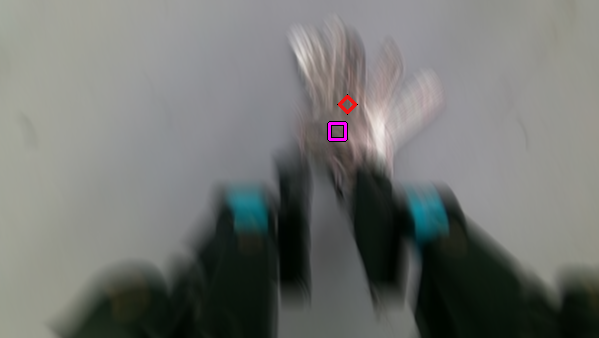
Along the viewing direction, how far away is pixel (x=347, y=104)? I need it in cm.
I'd say 11.9 cm.

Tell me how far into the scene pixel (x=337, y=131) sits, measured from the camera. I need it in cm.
About 11.7 cm.

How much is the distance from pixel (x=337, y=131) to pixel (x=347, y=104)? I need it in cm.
I'd say 1.2 cm.

